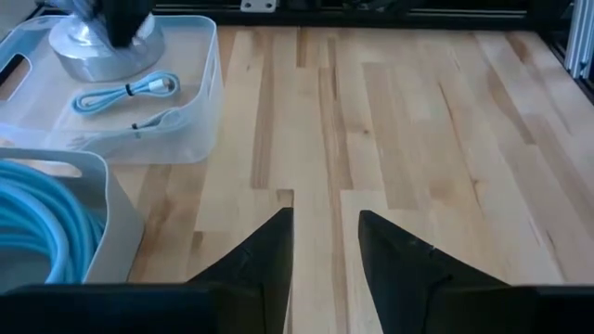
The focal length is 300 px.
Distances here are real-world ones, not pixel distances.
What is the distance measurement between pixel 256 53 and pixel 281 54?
0.03 metres

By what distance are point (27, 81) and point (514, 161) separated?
22.51 inches

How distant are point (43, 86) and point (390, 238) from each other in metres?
0.45

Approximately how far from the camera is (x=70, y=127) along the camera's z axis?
32.5 cm

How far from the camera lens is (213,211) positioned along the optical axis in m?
0.27

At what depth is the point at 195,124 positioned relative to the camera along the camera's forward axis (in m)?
0.32

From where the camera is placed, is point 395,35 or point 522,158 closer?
point 522,158

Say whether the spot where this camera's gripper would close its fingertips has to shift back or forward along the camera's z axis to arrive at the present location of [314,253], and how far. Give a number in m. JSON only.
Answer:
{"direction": "forward", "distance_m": 0.144}

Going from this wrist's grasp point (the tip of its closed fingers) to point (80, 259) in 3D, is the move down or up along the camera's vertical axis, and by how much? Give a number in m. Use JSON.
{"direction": "down", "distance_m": 0.039}

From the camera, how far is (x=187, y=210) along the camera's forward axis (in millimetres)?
274

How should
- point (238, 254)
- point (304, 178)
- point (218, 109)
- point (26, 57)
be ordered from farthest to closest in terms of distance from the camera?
point (26, 57), point (218, 109), point (304, 178), point (238, 254)

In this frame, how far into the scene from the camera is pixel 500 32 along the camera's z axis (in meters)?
0.45

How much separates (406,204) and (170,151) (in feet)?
0.79

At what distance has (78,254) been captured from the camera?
192mm

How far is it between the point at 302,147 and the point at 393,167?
9.7 centimetres

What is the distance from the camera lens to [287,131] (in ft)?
1.08

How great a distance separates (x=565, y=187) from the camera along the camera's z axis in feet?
0.97

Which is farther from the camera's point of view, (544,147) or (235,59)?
(235,59)

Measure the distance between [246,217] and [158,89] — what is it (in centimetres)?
19.0

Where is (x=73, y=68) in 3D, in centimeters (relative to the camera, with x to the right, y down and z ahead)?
(-27.1, -12.2, 35.6)

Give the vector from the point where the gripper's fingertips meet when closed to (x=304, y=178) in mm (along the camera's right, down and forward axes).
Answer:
(-5, -10, 186)

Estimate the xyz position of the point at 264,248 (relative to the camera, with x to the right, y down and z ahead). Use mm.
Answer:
(-9, 20, 75)

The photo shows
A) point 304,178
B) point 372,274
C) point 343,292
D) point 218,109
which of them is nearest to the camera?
point 372,274

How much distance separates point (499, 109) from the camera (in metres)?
0.36

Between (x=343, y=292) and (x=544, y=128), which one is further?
(x=544, y=128)

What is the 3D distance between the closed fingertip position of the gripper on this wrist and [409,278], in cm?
4.5

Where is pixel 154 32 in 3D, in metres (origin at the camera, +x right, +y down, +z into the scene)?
(-0.186, -0.175, 0.381)
